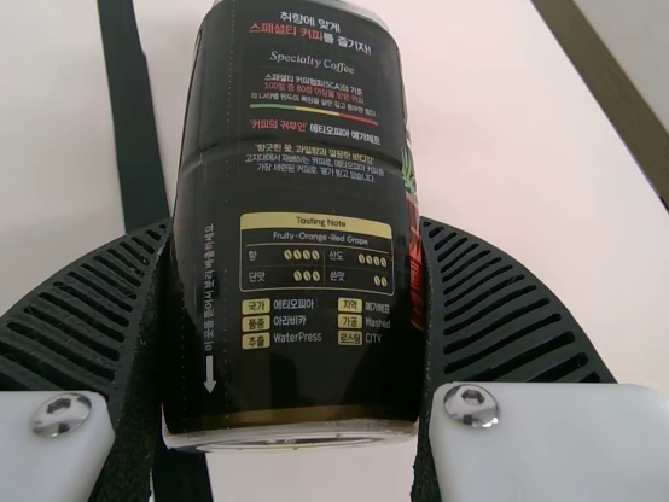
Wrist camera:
**Can you see whether pixel x=554, y=217 or pixel x=83, y=314 is farther from the camera?**
pixel x=554, y=217

**How far is pixel x=122, y=89 from where the picture was taken? Use m. Roughly is fine. Number only.**
0.23

**So how far is pixel x=528, y=371 from pixel x=83, y=314? Use m. Roughly is fine. Number only.**
0.08

**How far does the camera sit from pixel x=185, y=336? Use m. Roughly is fine. Number only.**
0.09

**I'm trying to tell which is farther from the camera, pixel x=528, y=371 or pixel x=542, y=252.**
pixel x=542, y=252

